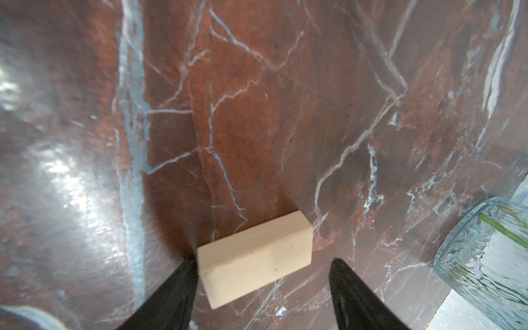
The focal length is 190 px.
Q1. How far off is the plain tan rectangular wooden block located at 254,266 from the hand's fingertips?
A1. 0.3 in

